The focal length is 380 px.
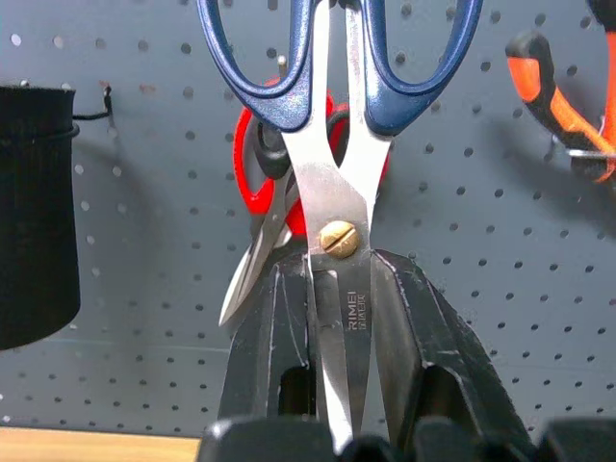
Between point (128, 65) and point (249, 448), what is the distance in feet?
0.754

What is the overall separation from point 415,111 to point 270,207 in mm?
139

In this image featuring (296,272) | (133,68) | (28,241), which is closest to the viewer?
(296,272)

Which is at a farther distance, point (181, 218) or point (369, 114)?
point (181, 218)

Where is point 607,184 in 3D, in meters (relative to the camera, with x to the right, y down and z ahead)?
(0.184, -0.030, 0.230)

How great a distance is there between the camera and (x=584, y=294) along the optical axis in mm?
261

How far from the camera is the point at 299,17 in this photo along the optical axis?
8.9 cm

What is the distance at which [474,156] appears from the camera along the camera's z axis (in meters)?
0.227

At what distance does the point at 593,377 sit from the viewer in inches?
11.40

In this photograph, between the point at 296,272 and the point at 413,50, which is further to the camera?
the point at 413,50

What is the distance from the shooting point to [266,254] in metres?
0.237

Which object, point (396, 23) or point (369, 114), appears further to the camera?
point (396, 23)

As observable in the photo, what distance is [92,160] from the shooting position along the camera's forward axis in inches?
9.22

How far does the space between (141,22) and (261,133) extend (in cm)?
9.2

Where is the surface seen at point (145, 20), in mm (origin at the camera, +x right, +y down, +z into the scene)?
(-90, -118, 207)

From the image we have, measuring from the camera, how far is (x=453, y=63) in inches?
3.55

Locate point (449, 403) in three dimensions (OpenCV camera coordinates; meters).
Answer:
(0.023, 0.028, 0.062)

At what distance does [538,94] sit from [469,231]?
0.303 ft

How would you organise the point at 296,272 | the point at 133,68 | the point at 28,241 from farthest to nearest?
the point at 133,68 → the point at 28,241 → the point at 296,272

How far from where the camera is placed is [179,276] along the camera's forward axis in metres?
0.263

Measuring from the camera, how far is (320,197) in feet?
0.320

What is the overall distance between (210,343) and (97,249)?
0.104m

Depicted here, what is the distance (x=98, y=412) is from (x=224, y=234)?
21.3 cm
